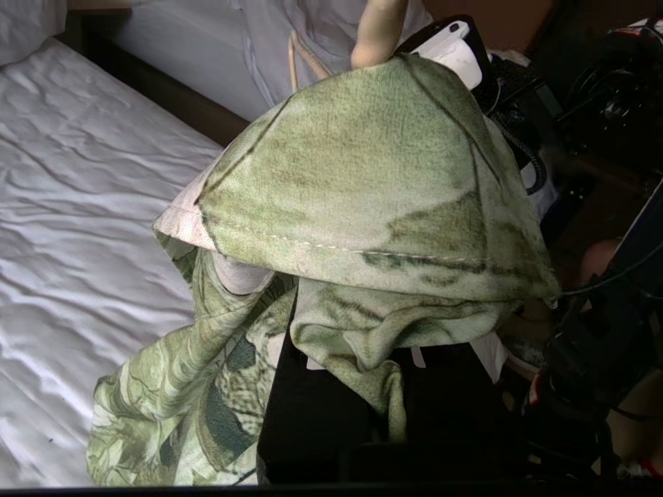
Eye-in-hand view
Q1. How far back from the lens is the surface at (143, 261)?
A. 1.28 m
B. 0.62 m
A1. B

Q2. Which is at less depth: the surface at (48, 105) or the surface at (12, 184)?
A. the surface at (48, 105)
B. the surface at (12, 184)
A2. B

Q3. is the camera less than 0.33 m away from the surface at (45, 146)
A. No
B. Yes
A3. A

